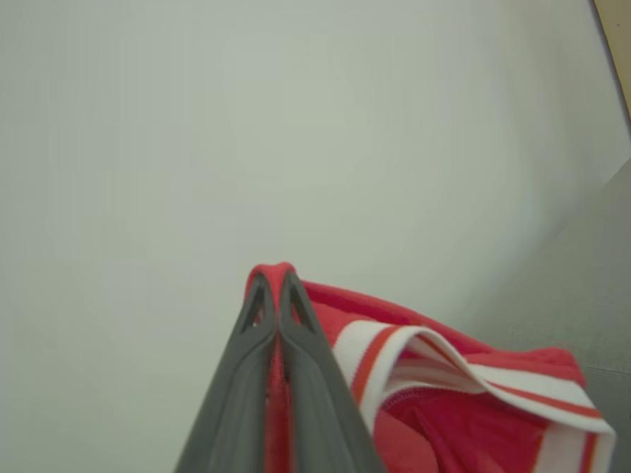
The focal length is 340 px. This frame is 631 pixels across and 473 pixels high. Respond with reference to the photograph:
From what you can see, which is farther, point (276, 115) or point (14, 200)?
point (276, 115)

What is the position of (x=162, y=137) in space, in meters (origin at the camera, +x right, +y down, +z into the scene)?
(-0.281, -0.183, 0.611)

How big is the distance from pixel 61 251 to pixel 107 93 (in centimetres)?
28.5

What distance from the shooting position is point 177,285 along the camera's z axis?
610mm

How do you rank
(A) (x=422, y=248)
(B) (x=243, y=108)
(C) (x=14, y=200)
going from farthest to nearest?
(A) (x=422, y=248), (B) (x=243, y=108), (C) (x=14, y=200)

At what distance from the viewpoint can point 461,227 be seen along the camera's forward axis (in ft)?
3.145

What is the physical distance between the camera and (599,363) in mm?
454

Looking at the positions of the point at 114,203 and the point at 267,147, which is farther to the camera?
the point at 267,147

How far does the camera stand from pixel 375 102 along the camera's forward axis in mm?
849

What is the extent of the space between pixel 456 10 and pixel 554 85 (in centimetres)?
45.1

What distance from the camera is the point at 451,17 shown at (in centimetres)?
97.5

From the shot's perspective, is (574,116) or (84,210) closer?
(84,210)

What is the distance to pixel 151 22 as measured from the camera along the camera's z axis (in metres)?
0.615

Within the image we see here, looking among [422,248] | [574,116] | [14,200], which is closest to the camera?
[14,200]

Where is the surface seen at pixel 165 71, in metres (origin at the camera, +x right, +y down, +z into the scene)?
(-0.277, -0.308, 0.622)

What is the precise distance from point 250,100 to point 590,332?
27.23 inches

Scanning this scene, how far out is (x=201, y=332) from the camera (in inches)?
24.46

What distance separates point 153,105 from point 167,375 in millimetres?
494

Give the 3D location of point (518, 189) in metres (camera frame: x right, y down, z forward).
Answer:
(0.598, -0.139, 1.067)

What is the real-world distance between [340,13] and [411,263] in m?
0.612

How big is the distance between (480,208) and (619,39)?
3.715 ft

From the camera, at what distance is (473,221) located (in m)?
0.980

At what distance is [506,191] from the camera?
1043 millimetres
